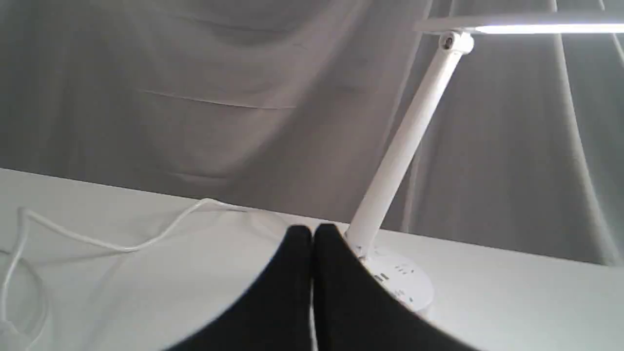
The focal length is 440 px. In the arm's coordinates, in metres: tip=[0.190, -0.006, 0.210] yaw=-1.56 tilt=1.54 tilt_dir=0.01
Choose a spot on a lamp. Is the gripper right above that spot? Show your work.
Lamp: at (404, 146)
Where the gripper would land: below the picture
Offset right in the picture ≈ 0.125 m
Offset up in the picture ≈ 0.341 m
Picture right, in the arm's axes = (cos(yaw), sin(yaw)) = (cos(-1.56), sin(-1.56)) = (0.011, -1.000)
Picture up, in the arm's axes = (-sin(yaw), cos(yaw)) = (1.000, 0.011)
Move = offset right * picture right + offset up * picture up = 0.125 * (0.011, -1.000) + 0.341 * (1.000, 0.011) = (0.342, -0.121) m
Target = tip + move = (0.190, -0.006) + (0.342, -0.121) = (0.532, -0.127) m
Distance to move = sqrt(0.342^2 + (-0.121)^2) = 0.363 m
Lined up (within 0.02 m)? 0.363 >= 0.02, so no
